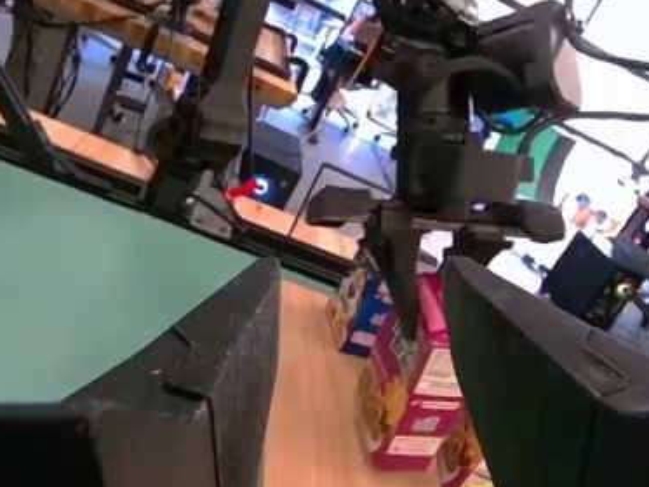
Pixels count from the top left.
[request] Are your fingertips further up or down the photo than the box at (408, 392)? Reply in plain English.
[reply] The fingertips are further up in the photo.
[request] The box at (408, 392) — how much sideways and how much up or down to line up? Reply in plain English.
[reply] 4.8 cm right and 21.5 cm down to line up with the box at (408, 392).
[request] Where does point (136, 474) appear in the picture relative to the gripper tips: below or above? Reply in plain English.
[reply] In the picture, point (136, 474) is below the gripper tips.
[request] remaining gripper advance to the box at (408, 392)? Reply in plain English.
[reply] 22.3 cm more.
